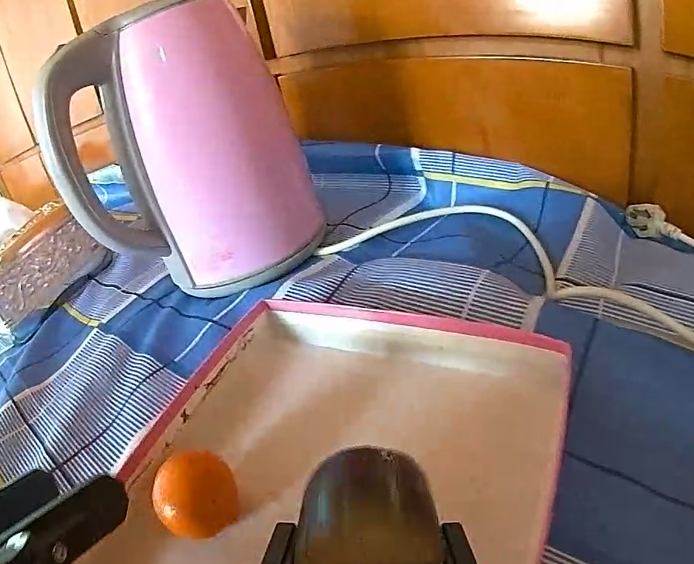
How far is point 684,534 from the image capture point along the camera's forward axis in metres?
0.147

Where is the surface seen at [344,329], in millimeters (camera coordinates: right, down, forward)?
(-1, 27, 272)

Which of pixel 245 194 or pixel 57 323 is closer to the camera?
pixel 245 194

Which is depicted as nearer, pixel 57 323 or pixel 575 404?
pixel 575 404

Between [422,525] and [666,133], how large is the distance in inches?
15.01

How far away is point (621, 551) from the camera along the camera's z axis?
0.149 metres

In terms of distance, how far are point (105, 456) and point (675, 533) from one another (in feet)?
1.017

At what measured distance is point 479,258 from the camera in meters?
0.321

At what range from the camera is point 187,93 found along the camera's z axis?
297 mm

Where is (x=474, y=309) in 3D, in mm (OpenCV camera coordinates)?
(74, 14, 272)

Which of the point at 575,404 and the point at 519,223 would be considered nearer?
the point at 575,404

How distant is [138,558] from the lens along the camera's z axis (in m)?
0.178

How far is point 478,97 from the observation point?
0.400 meters

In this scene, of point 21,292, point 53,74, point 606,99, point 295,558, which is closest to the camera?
point 295,558

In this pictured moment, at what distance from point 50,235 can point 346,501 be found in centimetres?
49.7

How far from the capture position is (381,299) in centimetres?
30.5

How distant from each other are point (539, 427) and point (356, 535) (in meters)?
0.151

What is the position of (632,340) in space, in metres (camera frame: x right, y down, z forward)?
(0.159, 0.025, 0.232)

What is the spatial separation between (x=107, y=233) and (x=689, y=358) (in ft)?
1.246

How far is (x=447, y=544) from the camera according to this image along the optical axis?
9.2 centimetres

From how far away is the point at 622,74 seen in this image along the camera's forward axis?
0.316 meters

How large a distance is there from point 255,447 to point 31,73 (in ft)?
3.114

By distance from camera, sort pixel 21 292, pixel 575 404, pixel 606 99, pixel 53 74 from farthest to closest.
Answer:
pixel 21 292
pixel 606 99
pixel 53 74
pixel 575 404
